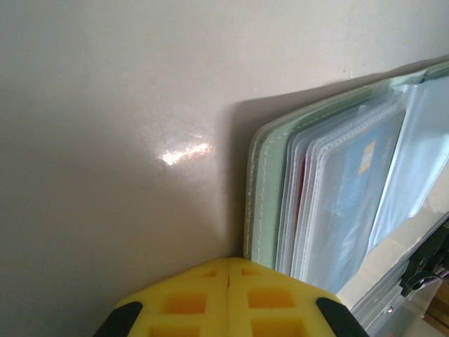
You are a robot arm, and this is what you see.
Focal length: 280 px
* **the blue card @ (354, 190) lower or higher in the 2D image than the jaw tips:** higher
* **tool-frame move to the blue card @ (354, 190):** right by 0.04 m, then up by 0.02 m, then forward by 0.02 m
